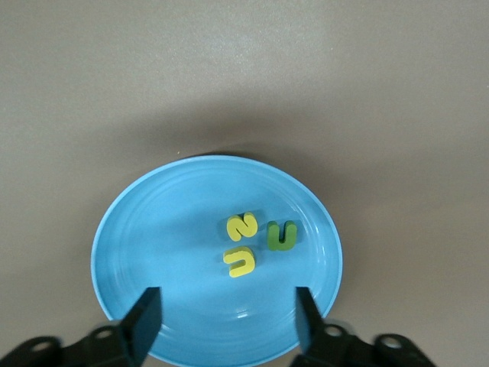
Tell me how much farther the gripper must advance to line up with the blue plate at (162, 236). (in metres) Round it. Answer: Approximately 0.08 m
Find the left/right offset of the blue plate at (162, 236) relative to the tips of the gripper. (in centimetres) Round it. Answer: Left by 6 cm
